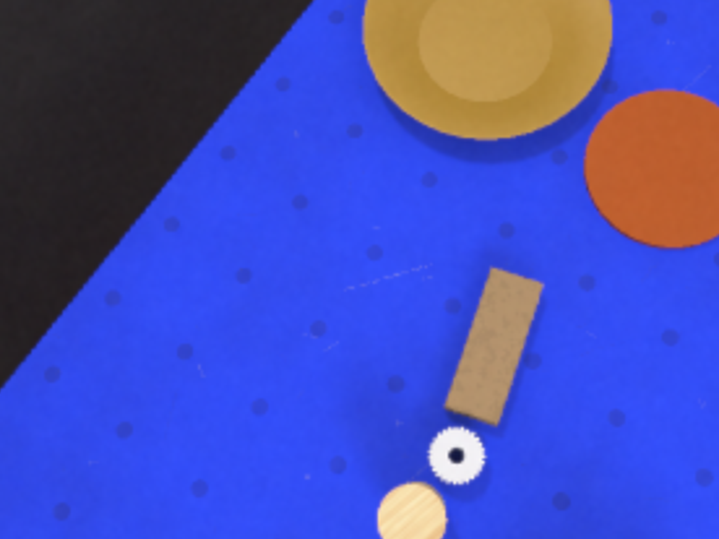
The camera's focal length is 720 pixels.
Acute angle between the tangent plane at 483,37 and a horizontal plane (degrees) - 0°
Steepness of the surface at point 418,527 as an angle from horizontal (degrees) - 0°
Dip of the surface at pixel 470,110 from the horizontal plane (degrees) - 28°
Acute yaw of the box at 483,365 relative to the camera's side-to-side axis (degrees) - 70°
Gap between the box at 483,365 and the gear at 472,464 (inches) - 0.3 in
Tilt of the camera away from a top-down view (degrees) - 17°
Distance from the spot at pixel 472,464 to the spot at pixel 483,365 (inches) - 2.0 in
